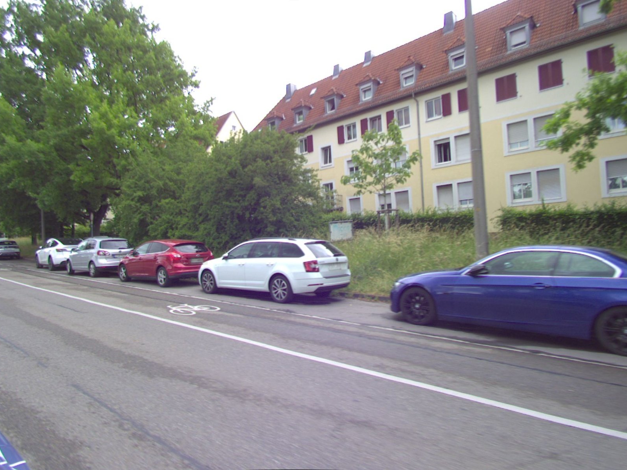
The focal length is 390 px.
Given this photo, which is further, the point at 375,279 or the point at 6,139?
the point at 6,139

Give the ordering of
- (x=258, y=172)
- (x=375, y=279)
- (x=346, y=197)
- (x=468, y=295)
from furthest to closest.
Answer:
(x=346, y=197)
(x=258, y=172)
(x=375, y=279)
(x=468, y=295)

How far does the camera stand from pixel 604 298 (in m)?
5.08

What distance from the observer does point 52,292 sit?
35.2 feet

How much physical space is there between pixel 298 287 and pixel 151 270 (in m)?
6.11

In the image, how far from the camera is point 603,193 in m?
19.5

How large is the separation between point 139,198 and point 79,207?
18158mm

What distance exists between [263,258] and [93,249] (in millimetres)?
9948

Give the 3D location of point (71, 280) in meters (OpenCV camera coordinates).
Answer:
(-8.78, 1.61, 13.82)

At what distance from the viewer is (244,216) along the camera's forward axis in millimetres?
17605

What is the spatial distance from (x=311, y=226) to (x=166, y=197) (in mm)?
8580

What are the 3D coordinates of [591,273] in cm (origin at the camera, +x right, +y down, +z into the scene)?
(362, 48, 528)

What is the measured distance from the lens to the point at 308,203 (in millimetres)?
17770

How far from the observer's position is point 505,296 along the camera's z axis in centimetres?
578

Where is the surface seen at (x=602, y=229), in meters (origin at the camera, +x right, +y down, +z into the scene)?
(10.75, -0.19, 15.09)

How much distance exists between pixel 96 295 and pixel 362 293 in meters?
6.88

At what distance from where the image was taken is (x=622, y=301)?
4970mm

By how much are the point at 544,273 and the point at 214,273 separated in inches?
293

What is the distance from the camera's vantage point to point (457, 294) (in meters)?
6.27

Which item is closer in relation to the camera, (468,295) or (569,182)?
(468,295)

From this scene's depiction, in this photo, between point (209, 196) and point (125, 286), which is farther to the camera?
point (209, 196)

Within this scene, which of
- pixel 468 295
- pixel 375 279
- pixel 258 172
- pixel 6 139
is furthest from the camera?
pixel 6 139

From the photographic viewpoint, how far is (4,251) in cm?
3015
